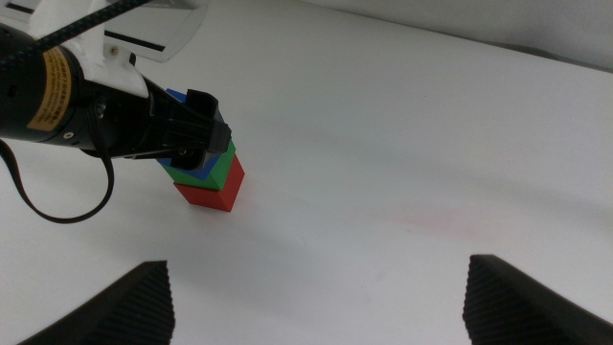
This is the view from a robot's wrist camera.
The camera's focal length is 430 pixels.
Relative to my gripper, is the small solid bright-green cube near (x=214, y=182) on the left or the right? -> left
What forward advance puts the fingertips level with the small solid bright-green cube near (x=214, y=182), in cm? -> 29.4 centimeters
